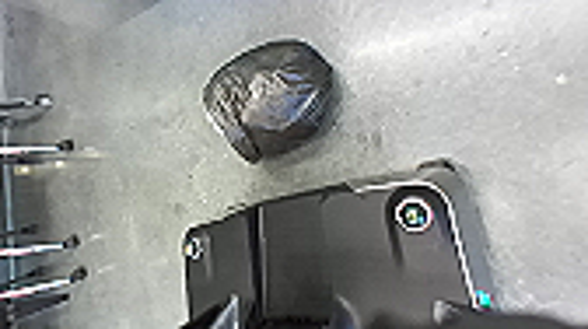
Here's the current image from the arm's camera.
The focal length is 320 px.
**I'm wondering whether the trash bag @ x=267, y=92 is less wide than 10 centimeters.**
no

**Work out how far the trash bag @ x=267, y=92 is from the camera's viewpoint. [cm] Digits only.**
76.2

